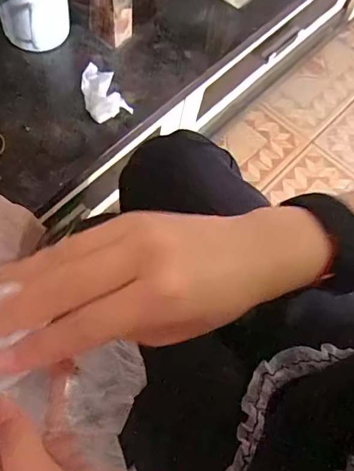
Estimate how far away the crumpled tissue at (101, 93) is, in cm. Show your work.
Endpoints: (86, 66), (114, 117)
Actual size ≈ 8.6 cm
Size in the image = √((114 − 86)² + (117 − 66)²) = 58 px
Focal length ≈ 440 px
Distance = focal length × actual size / size in the image = 440 × 8.6 / 58 = 65.2 cm
